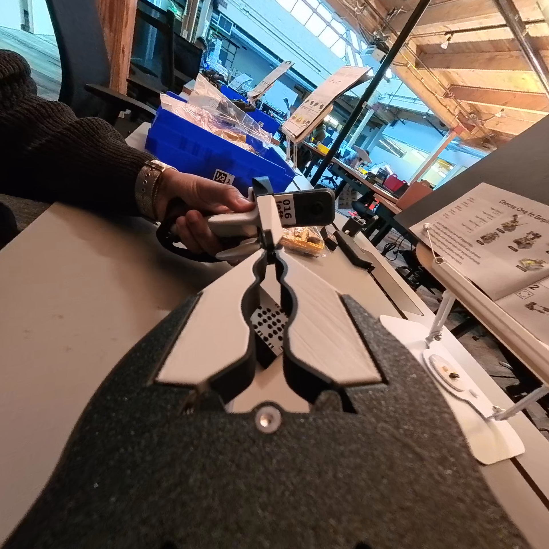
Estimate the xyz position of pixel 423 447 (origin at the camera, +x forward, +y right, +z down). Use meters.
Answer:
(0.051, 0.033, 0.038)

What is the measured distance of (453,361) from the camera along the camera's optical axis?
1.410 ft

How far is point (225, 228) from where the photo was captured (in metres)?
0.22

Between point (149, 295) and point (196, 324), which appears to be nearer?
point (196, 324)

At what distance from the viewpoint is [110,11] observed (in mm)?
1215

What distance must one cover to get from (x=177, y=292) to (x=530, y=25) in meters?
5.45

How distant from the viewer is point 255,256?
0.13 m

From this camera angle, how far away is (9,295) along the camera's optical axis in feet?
0.56

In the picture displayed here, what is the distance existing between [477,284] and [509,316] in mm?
51

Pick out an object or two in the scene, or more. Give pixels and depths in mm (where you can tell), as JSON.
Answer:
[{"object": "stand", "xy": [449, 313]}, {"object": "blue bin", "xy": [208, 148], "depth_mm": 433}]

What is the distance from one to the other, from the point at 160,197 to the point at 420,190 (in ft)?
7.97

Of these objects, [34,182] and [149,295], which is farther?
[34,182]

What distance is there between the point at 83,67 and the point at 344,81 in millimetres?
1132

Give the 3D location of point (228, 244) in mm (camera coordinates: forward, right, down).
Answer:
(243, -48, -32)

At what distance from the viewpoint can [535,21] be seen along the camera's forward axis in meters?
2.90

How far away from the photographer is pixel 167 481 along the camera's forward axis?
0.04 m

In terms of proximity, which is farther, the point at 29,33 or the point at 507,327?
the point at 29,33

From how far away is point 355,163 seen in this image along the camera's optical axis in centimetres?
339.5
